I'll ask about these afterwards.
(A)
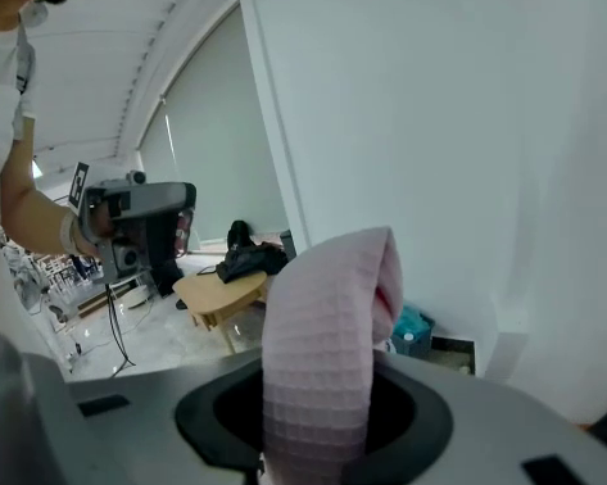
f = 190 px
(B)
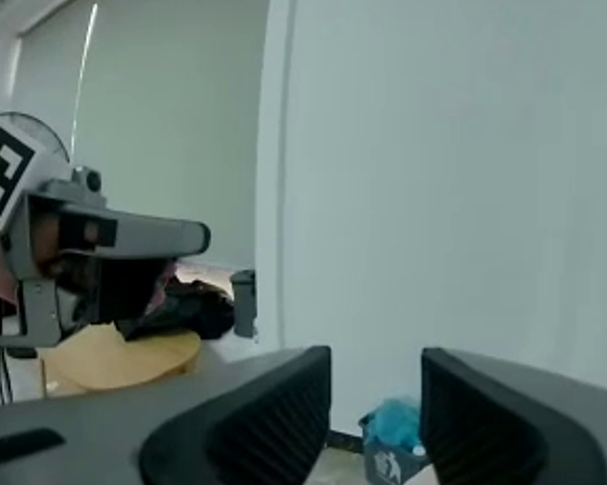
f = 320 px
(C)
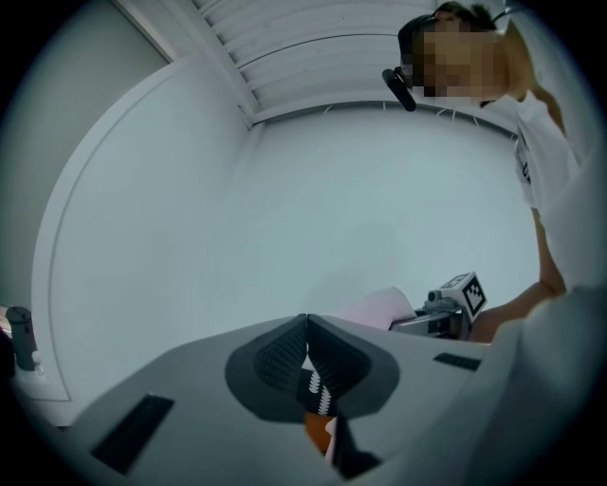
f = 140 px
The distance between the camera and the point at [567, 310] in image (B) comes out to 68.7cm.
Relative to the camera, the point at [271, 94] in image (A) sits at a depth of 87.3cm.
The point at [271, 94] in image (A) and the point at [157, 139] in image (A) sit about 234.4cm from each other.
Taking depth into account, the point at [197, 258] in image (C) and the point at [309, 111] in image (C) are 178.2cm apart.
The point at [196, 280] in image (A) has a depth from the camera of 130.6cm.
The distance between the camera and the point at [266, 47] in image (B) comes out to 109.0cm.
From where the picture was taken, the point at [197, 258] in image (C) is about 90.9cm away.
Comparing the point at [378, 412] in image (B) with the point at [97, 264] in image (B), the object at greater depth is the point at [378, 412] in image (B).
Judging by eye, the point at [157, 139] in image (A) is 216.5cm from the camera.
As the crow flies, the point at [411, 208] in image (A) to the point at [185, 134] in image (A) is 221.5cm.
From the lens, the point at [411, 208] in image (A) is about 70.2cm away.
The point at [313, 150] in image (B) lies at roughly 106.4cm from the camera.
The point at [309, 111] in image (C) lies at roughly 122.8cm from the camera.
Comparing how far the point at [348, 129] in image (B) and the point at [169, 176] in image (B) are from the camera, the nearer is the point at [348, 129] in image (B).
